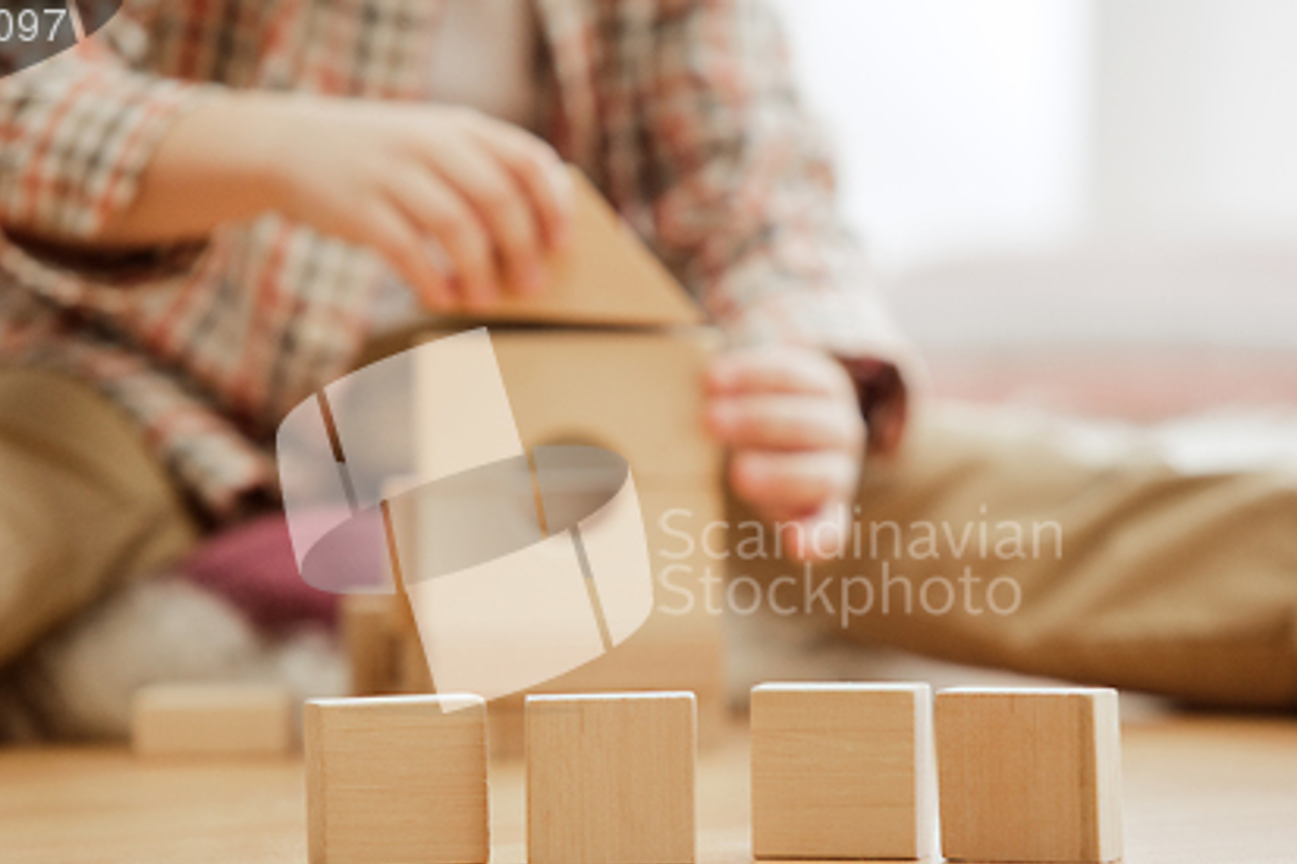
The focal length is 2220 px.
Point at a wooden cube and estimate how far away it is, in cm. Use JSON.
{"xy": [1031, 774], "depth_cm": 47.8}
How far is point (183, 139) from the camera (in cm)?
68.0
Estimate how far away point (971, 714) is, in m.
0.48
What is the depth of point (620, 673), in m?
0.65
